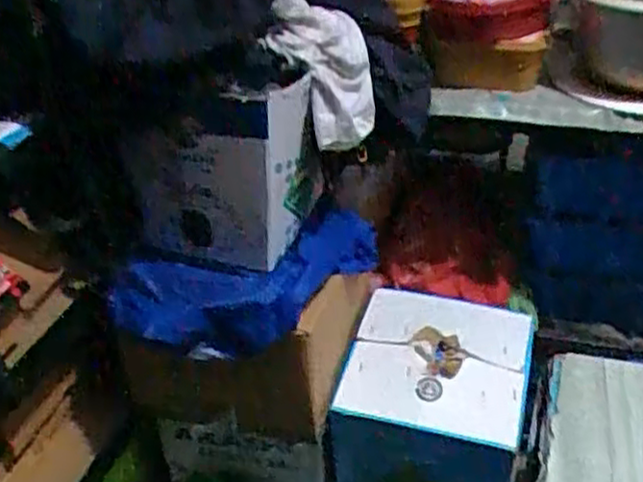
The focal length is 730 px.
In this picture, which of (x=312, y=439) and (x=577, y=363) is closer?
(x=577, y=363)

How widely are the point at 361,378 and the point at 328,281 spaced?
5.97 inches

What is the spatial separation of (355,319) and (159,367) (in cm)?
29.6

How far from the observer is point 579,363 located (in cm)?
53.4

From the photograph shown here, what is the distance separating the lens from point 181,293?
0.88 metres

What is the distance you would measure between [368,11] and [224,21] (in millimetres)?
287

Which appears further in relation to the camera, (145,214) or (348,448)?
(348,448)

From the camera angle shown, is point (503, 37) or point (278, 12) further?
point (503, 37)

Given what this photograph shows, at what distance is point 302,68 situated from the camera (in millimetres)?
796

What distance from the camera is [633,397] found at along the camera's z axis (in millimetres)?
501

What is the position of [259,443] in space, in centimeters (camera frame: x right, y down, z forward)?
(-8.7, 28.1, 102.5)

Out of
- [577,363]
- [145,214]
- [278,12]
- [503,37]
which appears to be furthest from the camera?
[503,37]

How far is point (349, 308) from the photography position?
1045mm

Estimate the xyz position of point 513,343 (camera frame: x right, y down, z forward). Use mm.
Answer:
(271, 144, 1024)

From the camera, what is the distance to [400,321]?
1066 millimetres

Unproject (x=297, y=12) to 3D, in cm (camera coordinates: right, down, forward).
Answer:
(-2.5, -23.9, 77.2)

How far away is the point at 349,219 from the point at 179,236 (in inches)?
8.96

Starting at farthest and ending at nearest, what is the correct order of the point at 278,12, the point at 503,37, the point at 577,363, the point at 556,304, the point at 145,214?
the point at 556,304, the point at 503,37, the point at 145,214, the point at 278,12, the point at 577,363

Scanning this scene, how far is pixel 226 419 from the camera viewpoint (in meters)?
1.00

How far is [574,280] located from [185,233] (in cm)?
65.7

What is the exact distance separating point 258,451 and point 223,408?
9.6 centimetres

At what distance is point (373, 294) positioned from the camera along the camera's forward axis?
1.15 metres

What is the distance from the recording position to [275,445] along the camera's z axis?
1.02m
